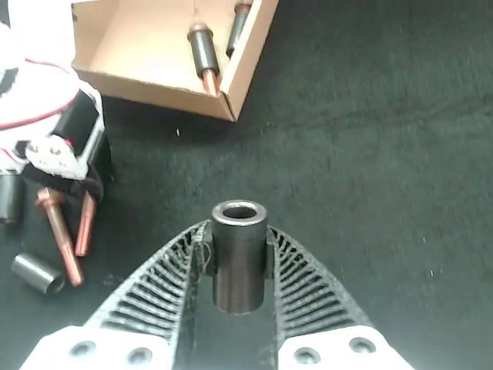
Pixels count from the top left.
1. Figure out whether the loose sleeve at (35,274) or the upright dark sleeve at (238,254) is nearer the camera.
The upright dark sleeve is nearer.
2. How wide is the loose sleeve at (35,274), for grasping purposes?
It measures about 1.9 cm.
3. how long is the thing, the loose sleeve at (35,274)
around 3.8 cm
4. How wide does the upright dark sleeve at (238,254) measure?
1.9 cm, roughly.
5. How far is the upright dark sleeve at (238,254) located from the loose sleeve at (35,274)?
roughly 19.2 cm
